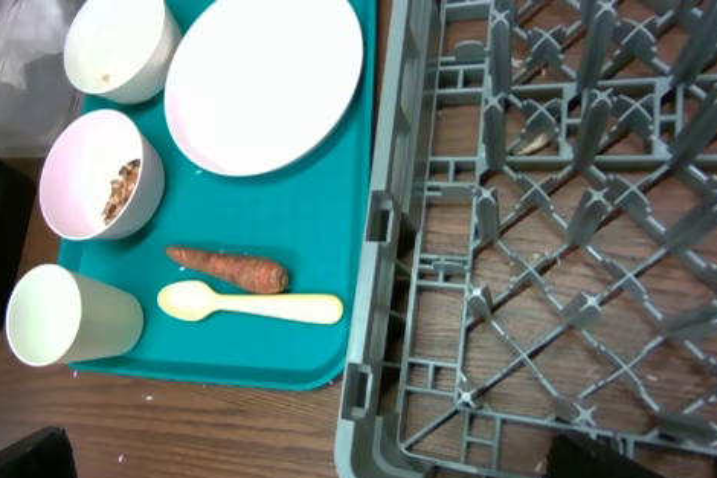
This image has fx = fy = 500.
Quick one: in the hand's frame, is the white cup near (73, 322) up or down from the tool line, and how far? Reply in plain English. The gripper's vertical error to the white cup near (73, 322), expressed in its own frame, is 11.2 centimeters down.
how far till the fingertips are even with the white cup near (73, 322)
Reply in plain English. Around 24.0 centimeters forward.
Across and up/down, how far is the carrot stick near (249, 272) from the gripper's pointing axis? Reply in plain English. The sideways and vertical offset from the gripper's axis to the carrot stick near (249, 272) is 4.7 centimeters left and 8.7 centimeters down.
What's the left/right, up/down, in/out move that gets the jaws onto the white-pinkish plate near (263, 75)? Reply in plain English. 4.3 centimeters left, 4.8 centimeters up and 39.7 centimeters forward, gripper frame.
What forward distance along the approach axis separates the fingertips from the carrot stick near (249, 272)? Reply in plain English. About 27.4 centimeters.
